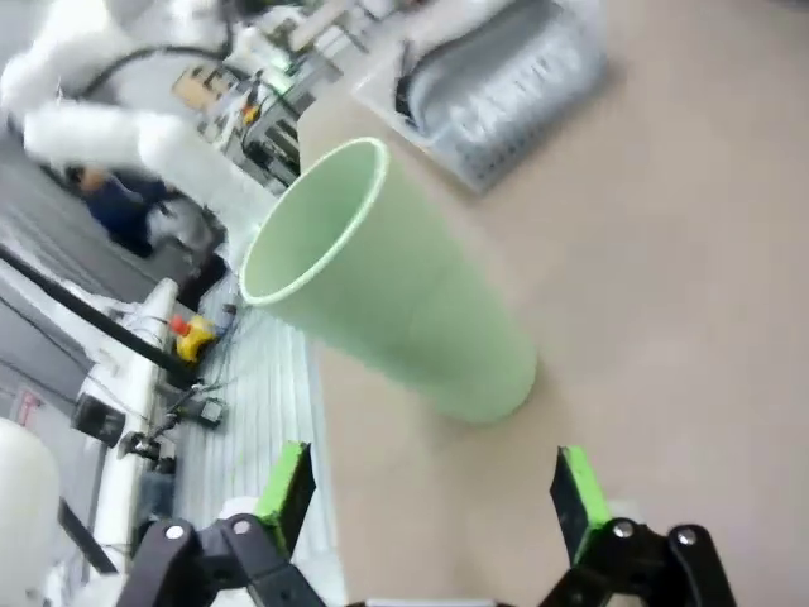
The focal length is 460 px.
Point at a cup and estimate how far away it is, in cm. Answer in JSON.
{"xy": [393, 305], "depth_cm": 17.8}
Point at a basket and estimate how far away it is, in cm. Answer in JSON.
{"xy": [531, 127], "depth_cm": 36.5}
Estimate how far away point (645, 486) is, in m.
0.19
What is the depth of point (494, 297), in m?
0.23
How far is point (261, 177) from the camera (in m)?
2.34
